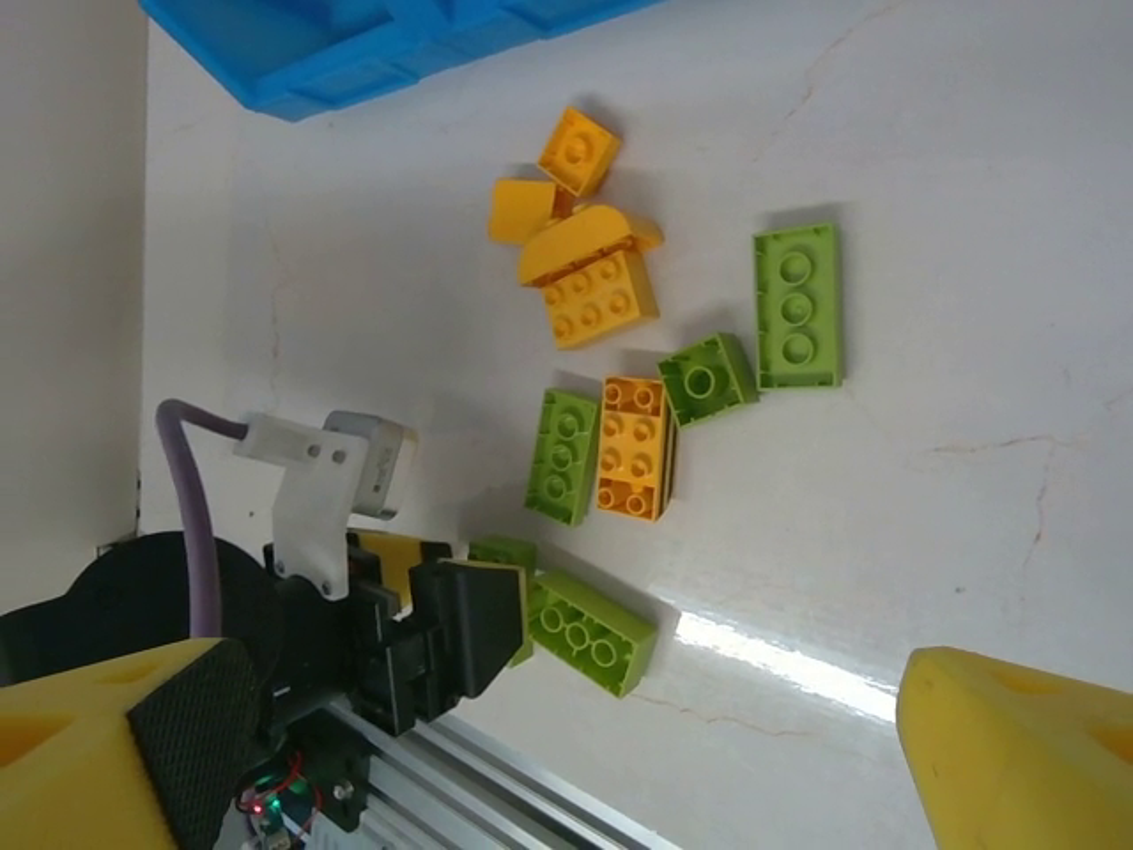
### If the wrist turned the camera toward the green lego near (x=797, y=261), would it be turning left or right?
Right.

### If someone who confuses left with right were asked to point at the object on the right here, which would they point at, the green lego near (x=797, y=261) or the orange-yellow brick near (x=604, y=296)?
The orange-yellow brick.

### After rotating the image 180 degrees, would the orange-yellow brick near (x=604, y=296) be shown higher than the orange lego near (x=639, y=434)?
No.

